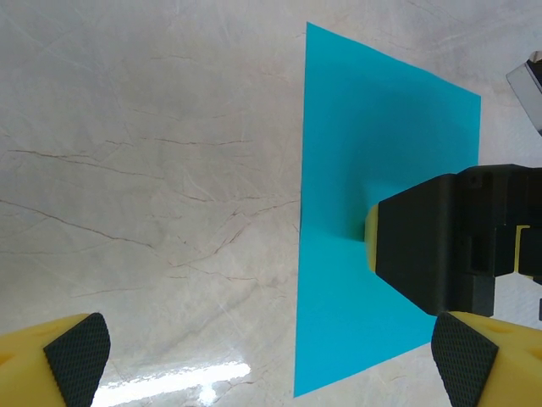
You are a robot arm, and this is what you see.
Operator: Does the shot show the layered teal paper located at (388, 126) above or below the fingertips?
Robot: Above.
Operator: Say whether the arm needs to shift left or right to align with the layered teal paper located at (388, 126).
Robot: Right.
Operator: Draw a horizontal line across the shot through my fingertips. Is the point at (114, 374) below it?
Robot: Yes.
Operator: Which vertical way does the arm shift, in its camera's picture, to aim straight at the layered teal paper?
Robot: Up.
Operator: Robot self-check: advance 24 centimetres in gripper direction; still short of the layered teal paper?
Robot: No.
